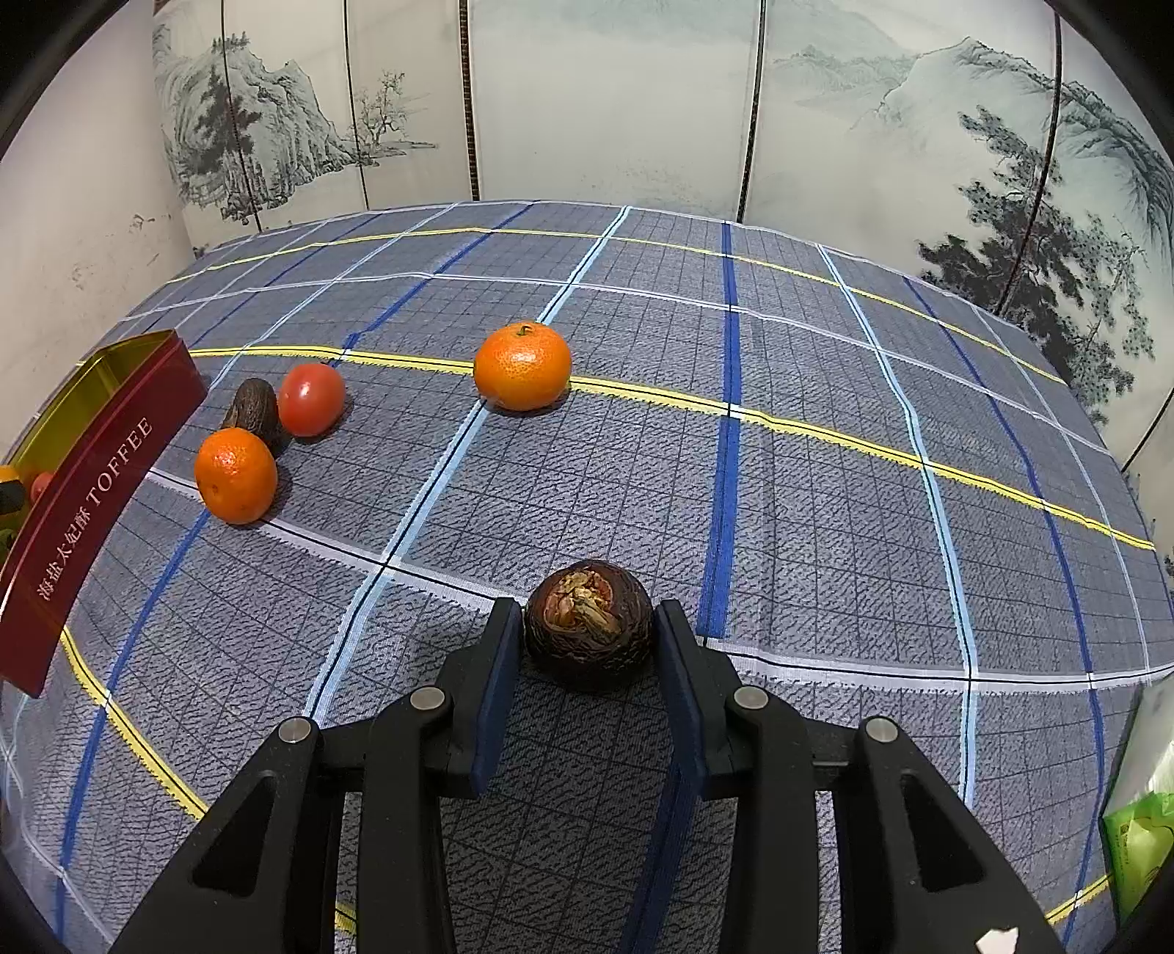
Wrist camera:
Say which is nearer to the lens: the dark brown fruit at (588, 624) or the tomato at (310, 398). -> the dark brown fruit
